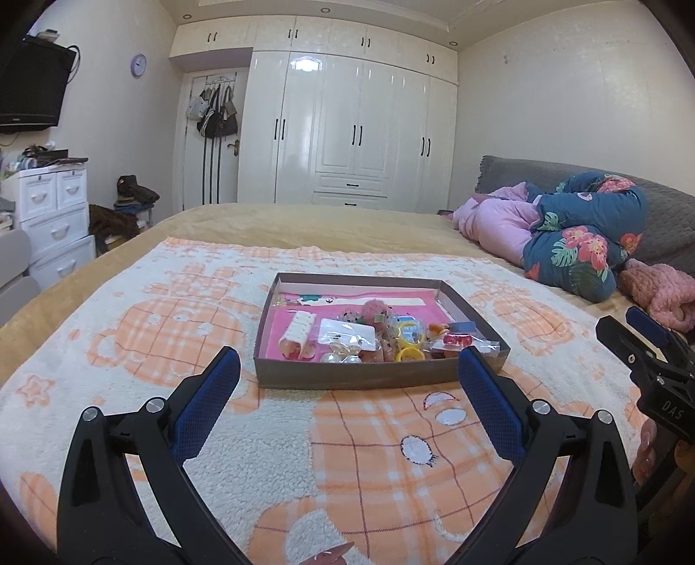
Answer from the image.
Question: Does point (389,499) lie beyond 73 millimetres of the camera?
Answer: Yes

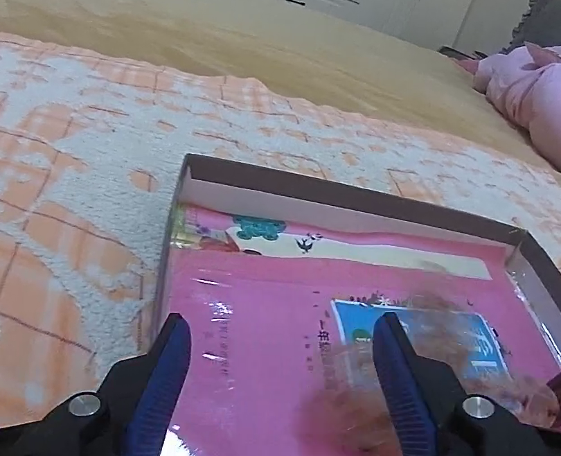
Question: Does point (102,84) lie beyond 700 millimetres of the camera?
Answer: No

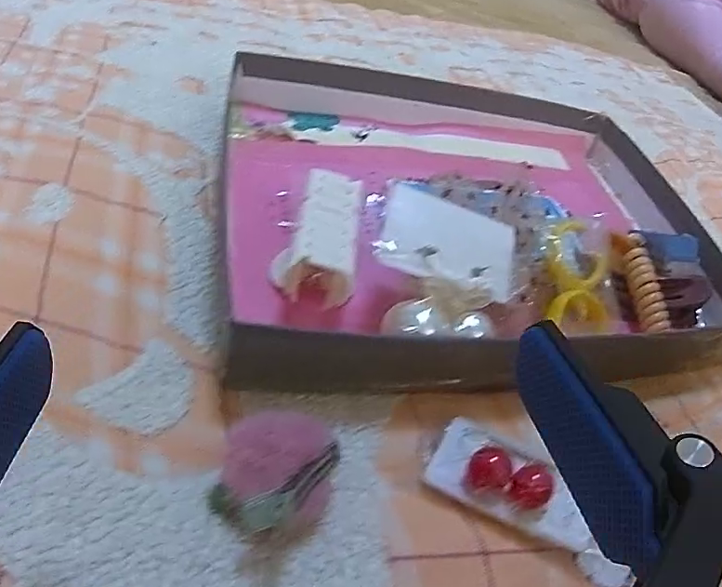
Question: Does point (500,515) lie beyond 500 millimetres of the camera?
Answer: No

